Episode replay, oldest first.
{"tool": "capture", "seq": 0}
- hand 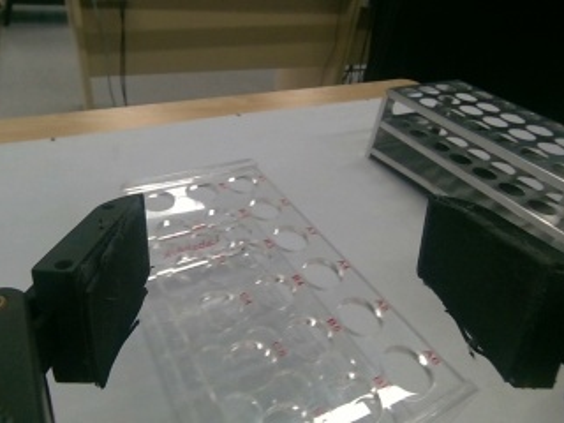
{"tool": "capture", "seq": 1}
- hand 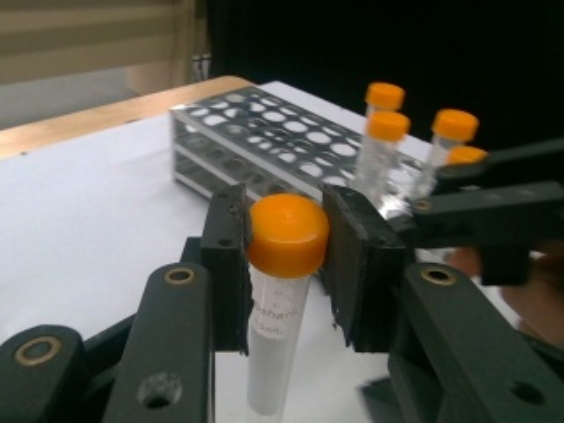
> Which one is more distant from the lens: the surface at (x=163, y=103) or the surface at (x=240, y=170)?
surface at (x=163, y=103)
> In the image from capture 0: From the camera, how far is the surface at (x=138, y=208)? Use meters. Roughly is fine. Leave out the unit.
0.09
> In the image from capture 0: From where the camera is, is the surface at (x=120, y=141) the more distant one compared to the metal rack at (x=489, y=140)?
Yep.
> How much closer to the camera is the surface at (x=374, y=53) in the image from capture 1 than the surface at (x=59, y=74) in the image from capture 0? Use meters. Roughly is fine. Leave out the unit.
1.15
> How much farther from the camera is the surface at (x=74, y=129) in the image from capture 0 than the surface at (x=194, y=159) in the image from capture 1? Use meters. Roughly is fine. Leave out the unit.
0.09
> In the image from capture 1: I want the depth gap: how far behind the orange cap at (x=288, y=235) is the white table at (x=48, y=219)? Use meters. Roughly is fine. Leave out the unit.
0.20
